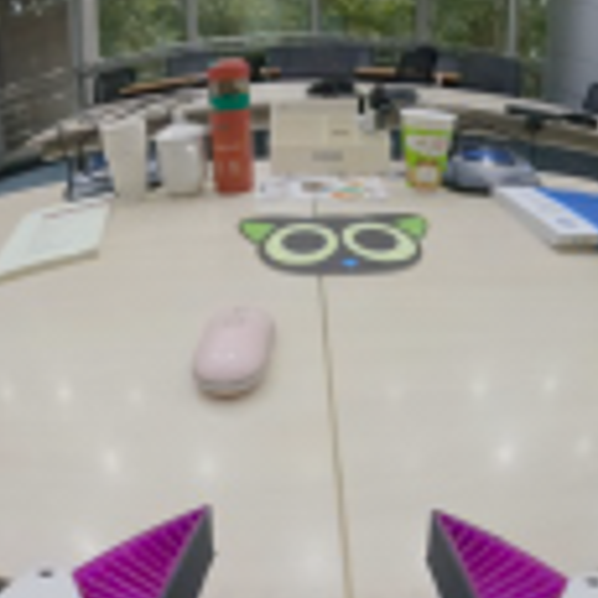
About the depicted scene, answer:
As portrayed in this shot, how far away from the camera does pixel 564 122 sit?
171.9 cm

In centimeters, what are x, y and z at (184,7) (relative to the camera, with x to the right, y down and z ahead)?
(-136.3, -343.8, 437.6)

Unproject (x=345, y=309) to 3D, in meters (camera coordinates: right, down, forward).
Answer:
(0.045, 0.009, 0.436)

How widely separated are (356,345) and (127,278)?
285 millimetres

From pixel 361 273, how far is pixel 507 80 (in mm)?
3434

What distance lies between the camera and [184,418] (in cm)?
31.9

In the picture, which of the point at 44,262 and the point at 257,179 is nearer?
the point at 44,262

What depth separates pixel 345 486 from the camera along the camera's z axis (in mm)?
265

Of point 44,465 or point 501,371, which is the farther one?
point 501,371

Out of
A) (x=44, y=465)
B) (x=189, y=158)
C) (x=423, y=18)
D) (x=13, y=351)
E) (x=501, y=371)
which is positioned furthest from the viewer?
(x=423, y=18)

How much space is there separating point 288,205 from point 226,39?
497.1 cm

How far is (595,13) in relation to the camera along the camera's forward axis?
9.205ft

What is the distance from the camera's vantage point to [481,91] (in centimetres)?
312.7

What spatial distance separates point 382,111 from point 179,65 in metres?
4.022

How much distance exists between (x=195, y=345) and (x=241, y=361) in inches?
2.89

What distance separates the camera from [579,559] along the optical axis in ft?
0.658

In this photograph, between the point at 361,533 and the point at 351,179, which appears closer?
the point at 361,533

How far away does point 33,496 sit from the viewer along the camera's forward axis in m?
0.253

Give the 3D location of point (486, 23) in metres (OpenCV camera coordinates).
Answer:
(2.278, -3.587, 4.622)

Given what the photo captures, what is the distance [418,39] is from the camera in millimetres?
4787

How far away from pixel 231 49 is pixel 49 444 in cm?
543.8

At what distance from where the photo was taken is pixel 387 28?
15.439 feet

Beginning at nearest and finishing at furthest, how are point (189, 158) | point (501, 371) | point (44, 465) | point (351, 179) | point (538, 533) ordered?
1. point (538, 533)
2. point (44, 465)
3. point (501, 371)
4. point (189, 158)
5. point (351, 179)
